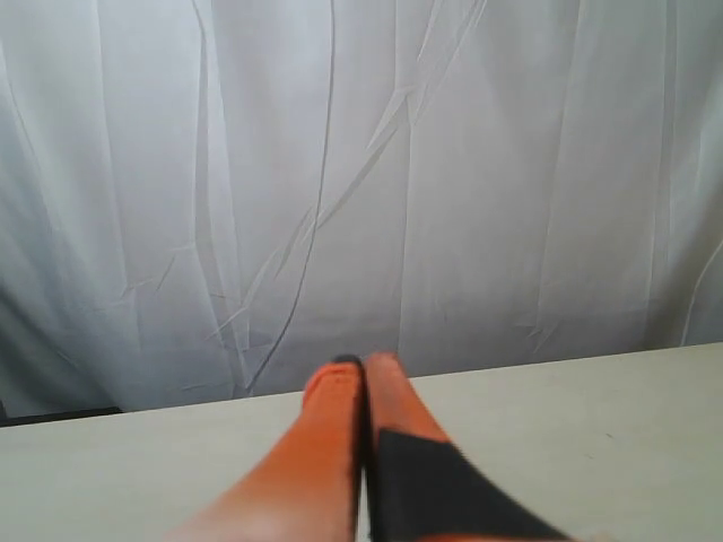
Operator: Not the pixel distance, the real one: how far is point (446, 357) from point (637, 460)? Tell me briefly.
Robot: Somewhere around 13.8 inches.
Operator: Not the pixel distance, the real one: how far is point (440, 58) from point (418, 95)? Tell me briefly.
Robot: Somewhere around 2.2 inches.
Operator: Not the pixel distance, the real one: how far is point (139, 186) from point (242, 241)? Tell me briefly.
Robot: Somewhere around 6.0 inches.
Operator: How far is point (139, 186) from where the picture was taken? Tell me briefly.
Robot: It's about 28.9 inches away.
